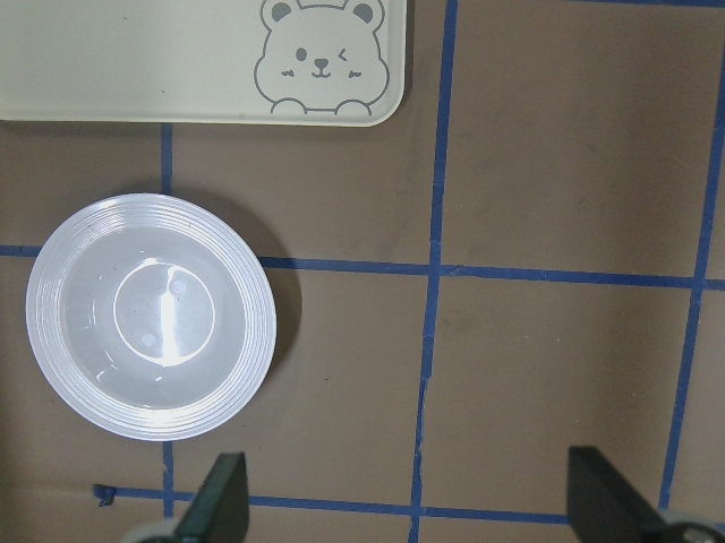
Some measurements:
What's the 3D distance the spot at column 60, row 296 to the spot at column 291, row 328? A rough figure will do.
=> 8 inches or so.
The spot at column 469, row 387 — depth? A rough figure will do.
=> 20 inches or so.
I'd like the distance from the camera to the spot at column 291, row 328. A rough figure will do.
=> It's 19 inches away.
The spot at column 346, row 240 — depth? A rough figure will do.
=> The camera is 19 inches from the spot at column 346, row 240.
How far back from the lens is the spot at column 161, row 522? A rough figure will do.
=> Roughly 21 inches from the viewpoint.
Is it more than 30 inches from the camera to the spot at column 139, row 94?
=> no
Please compute the straight-line distance between the spot at column 310, row 401 and the spot at column 161, row 522. A rough figure will do.
=> My estimate is 8 inches.
What's the depth to the spot at column 60, row 296? A rough figure will do.
=> That's 18 inches.
